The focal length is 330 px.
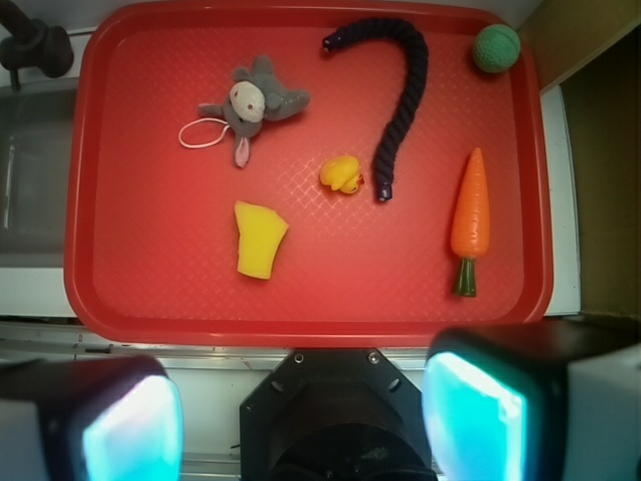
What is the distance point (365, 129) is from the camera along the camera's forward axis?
284 mm

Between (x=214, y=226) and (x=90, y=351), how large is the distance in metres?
0.156

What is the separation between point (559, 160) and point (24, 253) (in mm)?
494

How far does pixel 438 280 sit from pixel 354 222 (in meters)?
0.085

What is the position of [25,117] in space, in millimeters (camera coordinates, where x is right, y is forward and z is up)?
(-279, 279, 118)

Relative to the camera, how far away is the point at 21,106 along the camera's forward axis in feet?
0.916

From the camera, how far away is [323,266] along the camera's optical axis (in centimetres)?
27.4

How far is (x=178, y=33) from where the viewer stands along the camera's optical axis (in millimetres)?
284

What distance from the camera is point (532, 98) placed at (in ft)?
0.926

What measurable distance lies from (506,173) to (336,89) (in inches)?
6.57

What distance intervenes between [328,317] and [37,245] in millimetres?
268

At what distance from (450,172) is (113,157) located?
291 millimetres

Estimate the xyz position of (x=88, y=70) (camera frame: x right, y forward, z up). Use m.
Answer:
(-0.203, 0.267, 0.149)

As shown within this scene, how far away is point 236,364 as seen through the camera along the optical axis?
271 millimetres

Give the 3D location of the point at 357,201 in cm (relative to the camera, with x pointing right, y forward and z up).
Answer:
(3.1, 28.0, 3.2)

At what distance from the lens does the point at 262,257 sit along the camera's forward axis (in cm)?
25.4

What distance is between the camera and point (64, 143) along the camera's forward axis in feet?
0.915

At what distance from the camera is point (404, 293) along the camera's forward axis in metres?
0.276
